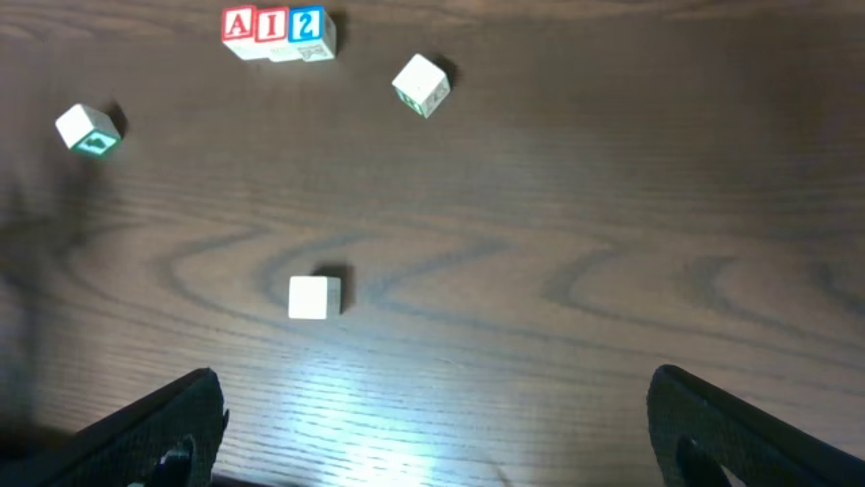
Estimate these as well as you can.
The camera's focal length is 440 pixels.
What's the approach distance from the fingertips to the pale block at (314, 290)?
20.3 centimetres

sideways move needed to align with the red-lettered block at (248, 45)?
left by 15.2 centimetres

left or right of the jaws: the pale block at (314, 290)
left

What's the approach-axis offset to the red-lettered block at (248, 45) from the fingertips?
32.3 centimetres

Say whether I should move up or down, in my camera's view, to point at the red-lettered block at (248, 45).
up

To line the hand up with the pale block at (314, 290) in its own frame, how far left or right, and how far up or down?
left by 8.4 centimetres; down by 9.3 centimetres

